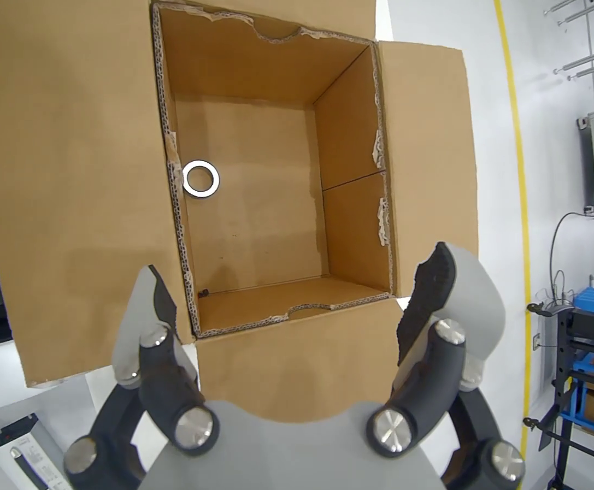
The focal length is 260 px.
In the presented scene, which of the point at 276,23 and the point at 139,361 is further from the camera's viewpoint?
the point at 276,23

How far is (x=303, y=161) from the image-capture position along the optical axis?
42.9 cm

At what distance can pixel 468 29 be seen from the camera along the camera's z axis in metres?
1.585

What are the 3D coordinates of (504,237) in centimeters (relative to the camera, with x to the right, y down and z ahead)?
(144.4, -5.4, 175.6)

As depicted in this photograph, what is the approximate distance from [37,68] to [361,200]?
0.327 metres

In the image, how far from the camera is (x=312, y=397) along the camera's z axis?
0.849 feet

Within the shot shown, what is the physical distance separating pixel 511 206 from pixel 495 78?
0.898 m

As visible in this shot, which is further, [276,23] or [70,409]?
[70,409]

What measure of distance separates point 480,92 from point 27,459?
8.995ft

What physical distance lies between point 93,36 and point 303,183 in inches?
11.68

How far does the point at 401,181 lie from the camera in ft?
1.003

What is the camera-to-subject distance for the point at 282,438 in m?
0.053

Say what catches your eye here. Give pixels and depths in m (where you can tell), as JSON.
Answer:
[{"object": "box", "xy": [71, 189], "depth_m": 0.189}, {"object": "ring", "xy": [200, 178]}]

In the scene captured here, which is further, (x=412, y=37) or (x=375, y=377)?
(x=412, y=37)

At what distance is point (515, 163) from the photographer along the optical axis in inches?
71.02

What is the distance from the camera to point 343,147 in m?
0.367

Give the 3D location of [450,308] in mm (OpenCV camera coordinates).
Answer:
(47, 20, 80)

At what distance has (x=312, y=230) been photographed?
0.440 m
